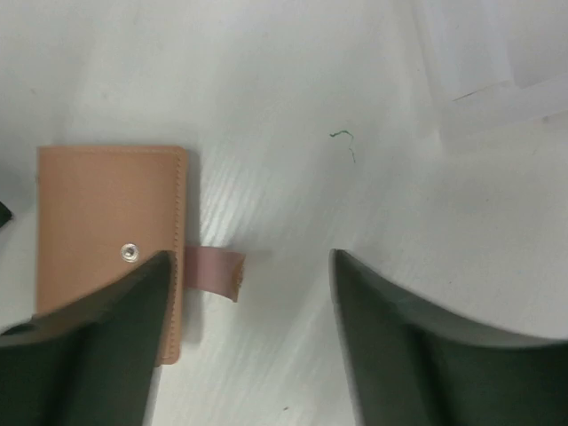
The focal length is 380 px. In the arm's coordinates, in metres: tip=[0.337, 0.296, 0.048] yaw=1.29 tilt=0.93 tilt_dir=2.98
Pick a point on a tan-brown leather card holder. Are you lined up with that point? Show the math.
Tan-brown leather card holder: pixel (111, 186)
Where the gripper would land if lowered straight down: (263, 251)
Gap right in the image ~ -0.072 m
Gap up in the image ~ 0.031 m
Image right, in the arm's axes = (cos(yaw), sin(yaw)) = (cos(1.29), sin(1.29)) = (0.277, 0.961)
Image up, in the arm's axes = (-sin(yaw), cos(yaw)) = (-0.961, 0.277)
Move = gap right * image right + gap up * image up = -0.072 * (0.277, 0.961) + 0.031 * (-0.961, 0.277) = (-0.050, -0.061) m
New position = tip + move = (0.337, 0.296) + (-0.050, -0.061) = (0.287, 0.235) m
Length of the move = sqrt((-0.050)**2 + (-0.061)**2) = 0.079 m
Lined up (within 0.02 m)? 0.079 >= 0.02, so no
